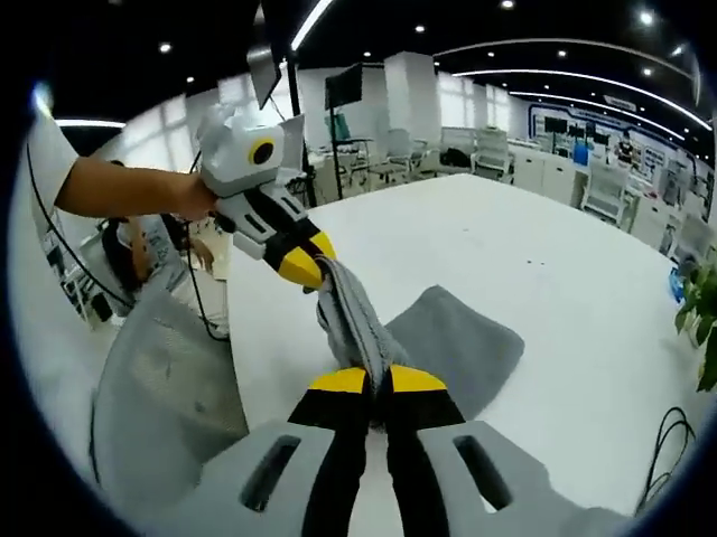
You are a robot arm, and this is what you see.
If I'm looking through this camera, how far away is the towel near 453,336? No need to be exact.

30 cm

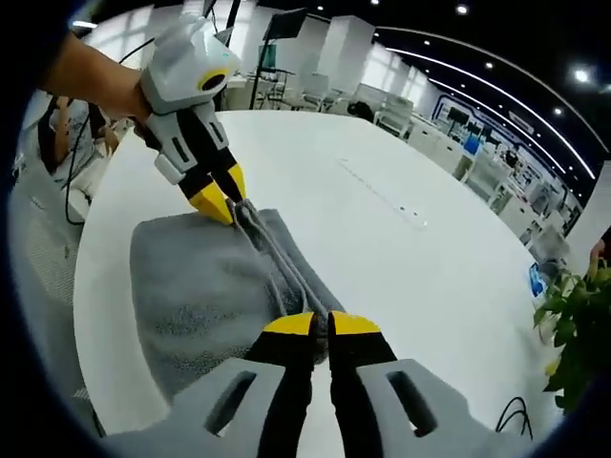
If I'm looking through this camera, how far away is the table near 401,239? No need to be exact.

33 cm

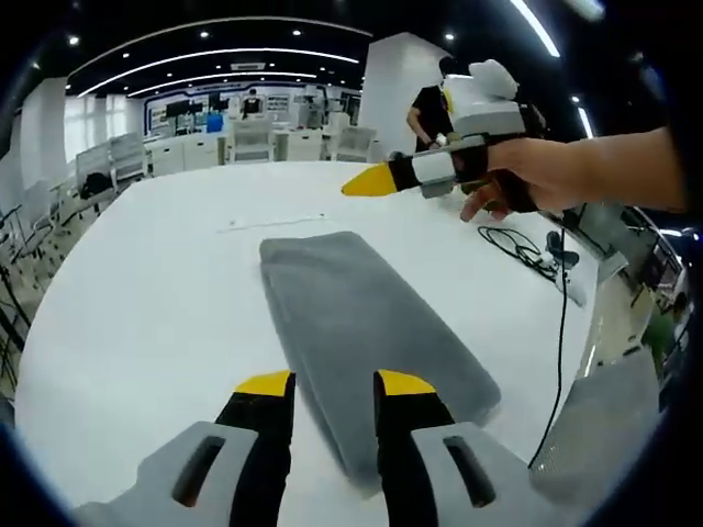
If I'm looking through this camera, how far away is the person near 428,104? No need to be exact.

123 cm

